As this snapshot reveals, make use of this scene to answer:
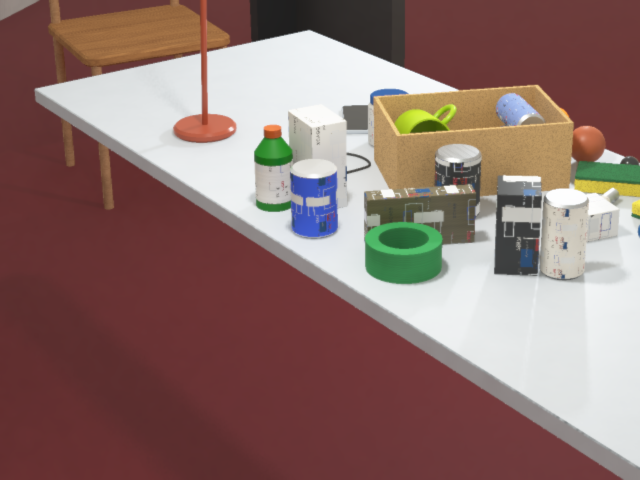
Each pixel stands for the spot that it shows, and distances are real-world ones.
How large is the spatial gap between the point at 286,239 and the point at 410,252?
247 millimetres

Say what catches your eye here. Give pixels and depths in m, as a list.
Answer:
- can [517,111]: 2.339 m

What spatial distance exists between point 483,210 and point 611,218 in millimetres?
220

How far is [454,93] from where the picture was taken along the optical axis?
95.98 inches

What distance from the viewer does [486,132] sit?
7.436 feet

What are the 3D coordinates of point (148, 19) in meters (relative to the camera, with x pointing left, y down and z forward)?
(0.516, -0.664, 4.126)

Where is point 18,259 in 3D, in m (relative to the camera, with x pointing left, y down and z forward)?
(0.813, 0.053, 3.695)

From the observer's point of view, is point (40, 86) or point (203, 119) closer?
point (203, 119)

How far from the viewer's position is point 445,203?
2114mm

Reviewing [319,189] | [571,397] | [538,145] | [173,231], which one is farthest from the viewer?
[173,231]

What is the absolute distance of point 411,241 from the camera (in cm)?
209.8

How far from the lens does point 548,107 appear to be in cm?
239.2

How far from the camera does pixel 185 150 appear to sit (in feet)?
8.307

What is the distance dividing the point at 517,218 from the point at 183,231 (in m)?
1.954

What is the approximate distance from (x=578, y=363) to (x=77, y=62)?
148.85 inches

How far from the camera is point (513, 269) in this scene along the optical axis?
204.0 centimetres

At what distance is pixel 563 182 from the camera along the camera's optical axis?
2328 mm

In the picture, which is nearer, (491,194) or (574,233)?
(574,233)
